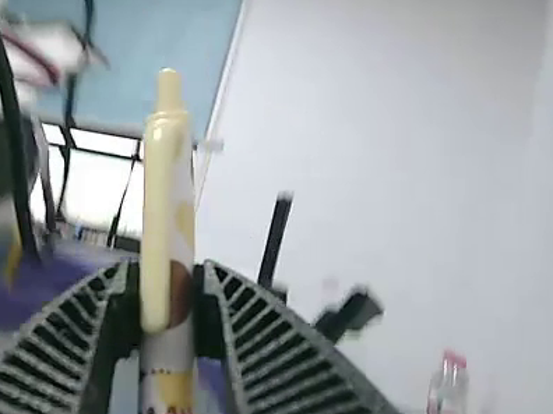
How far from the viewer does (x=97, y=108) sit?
7.176ft

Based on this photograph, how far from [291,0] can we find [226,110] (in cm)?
44.3

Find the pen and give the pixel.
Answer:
[159,211]

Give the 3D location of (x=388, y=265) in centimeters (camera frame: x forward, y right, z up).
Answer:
(189.2, 32.0, -16.7)

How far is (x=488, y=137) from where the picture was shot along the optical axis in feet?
6.272

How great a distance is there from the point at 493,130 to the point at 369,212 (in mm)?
425

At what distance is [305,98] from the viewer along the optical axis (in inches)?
80.69

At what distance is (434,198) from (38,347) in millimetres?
1872

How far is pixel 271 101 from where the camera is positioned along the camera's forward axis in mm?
2067

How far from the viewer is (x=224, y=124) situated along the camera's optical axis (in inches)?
81.82

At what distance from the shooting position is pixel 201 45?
7.091 feet

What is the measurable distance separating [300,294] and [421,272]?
348 millimetres

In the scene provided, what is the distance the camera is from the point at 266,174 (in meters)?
2.019

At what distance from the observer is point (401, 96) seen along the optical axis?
6.530 feet

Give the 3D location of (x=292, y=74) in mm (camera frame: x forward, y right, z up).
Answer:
(2075, 54, 437)
